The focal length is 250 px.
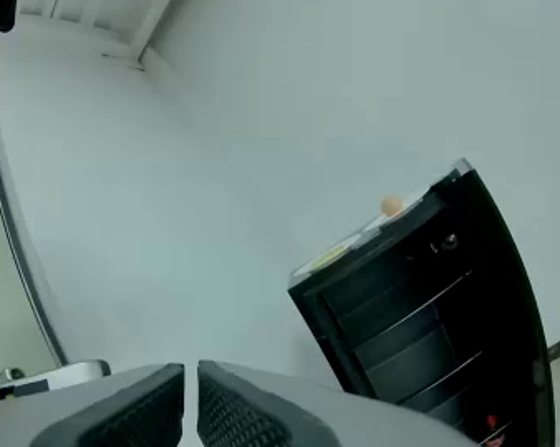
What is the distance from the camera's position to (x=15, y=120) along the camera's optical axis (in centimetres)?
51.8

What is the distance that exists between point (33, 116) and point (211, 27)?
1.056 metres

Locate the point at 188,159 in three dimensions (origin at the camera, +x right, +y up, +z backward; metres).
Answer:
(-0.426, 0.316, -1.129)

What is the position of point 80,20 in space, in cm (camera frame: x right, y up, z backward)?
(-107.1, 129.5, -95.9)

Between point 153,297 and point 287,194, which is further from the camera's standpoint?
point 287,194

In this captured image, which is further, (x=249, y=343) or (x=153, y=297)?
(x=249, y=343)

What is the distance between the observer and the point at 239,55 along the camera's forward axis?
116.0 centimetres

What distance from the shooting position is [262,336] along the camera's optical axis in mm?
864

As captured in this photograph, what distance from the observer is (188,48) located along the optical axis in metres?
1.263

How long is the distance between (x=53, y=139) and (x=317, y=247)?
117.6cm

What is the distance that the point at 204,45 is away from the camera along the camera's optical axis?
4.008 ft

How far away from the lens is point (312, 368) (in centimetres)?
98.3

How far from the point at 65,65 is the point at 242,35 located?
933mm

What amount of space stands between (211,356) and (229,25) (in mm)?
1529

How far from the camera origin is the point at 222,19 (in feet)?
3.752

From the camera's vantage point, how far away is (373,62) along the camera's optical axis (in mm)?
946

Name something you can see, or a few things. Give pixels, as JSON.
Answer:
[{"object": "fridge", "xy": [426, 302]}]

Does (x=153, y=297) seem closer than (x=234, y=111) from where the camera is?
Yes
